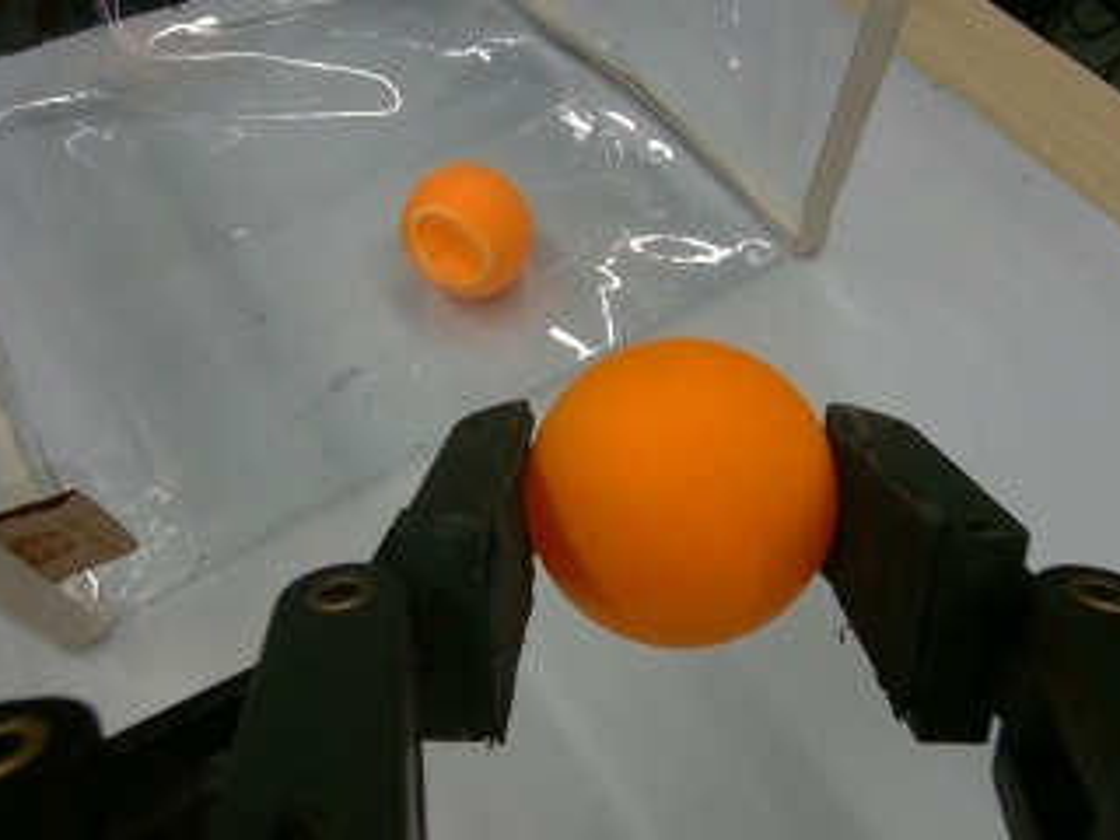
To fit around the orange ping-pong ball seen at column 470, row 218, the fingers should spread 39 millimetres.
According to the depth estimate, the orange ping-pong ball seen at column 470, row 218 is 215 millimetres from the camera.
